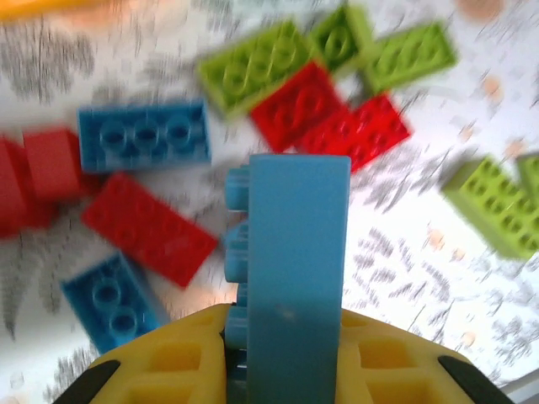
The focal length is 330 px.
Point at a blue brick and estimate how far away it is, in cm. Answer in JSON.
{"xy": [122, 138], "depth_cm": 16.9}
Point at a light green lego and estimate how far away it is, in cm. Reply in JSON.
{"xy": [482, 191], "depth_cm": 20.0}
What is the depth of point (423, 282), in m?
0.208
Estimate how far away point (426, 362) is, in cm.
6.1
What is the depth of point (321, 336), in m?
0.066
